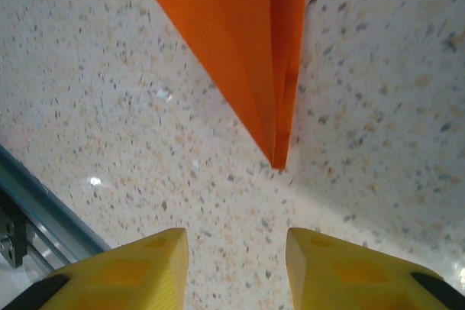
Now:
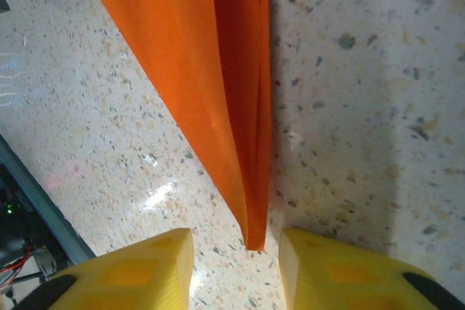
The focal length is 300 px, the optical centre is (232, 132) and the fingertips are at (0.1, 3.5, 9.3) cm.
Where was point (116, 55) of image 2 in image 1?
out of view
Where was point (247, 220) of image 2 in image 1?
[275, 139]
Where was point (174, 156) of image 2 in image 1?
[195, 88]
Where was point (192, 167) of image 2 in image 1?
[216, 97]
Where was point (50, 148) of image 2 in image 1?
[19, 95]
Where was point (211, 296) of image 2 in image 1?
[217, 226]
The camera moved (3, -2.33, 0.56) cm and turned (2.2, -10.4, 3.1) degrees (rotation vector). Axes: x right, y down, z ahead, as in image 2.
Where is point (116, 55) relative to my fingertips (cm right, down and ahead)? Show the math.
In image 1: out of view, so can't triangulate
Depth: about 13.2 cm
Right of the camera = (x - centre x) * depth / focal length = (116 - 232) * 13.2 / 300 = -5.1 cm
Down from the camera = (y - centre y) * depth / focal length = (55 - 132) * 13.2 / 300 = -3.4 cm
From the fingertips = (right, down, depth) - fingertips = (-5.1, -3.4, 13.2) - (0.1, 3.5, 9.3) = (-5.2, -6.9, 3.9) cm
Between the fingers? no
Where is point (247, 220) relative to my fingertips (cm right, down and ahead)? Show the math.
In image 1: (275, 139)
Lens distortion: small
Corrected for the turn = (275, 139) rotated by (-2.2, 10.4, -3.1) degrees = (333, 147)
Disparity in x = 333 - 247 = 86 px
Pixels from centre = 333 - 232 = 101 px
Depth = (focal length * move right - pixels from centre * move ahead) / disparity = (300 * 3 - 101 * 0.56) / 86 = (900 - 56.56) / 86 = 843.44 / 86 = 9.8 cm
Right of the camera = (x - centre x) * depth / focal length = (247 - 232) * 9.8 / 300 = 0.5 cm
Down from the camera = (y - centre y) * depth / focal length = (220 - 132) * 9.8 / 300 = 2.9 cm
From the fingertips = (right, down, depth) - fingertips = (0.5, 2.9, 9.8) - (0.1, 3.5, 9.3) = (0.4, -0.6, 0.5) cm
Between the fingers? maybe
